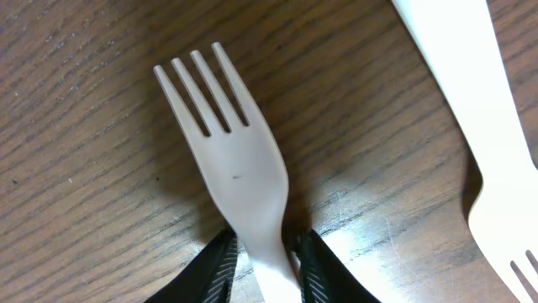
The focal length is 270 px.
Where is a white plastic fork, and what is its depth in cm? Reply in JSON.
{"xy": [238, 156], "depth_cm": 8.4}
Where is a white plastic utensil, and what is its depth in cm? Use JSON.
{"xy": [449, 23], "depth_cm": 7.1}
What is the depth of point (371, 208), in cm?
9.0
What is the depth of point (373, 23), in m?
0.07
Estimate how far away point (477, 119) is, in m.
0.08
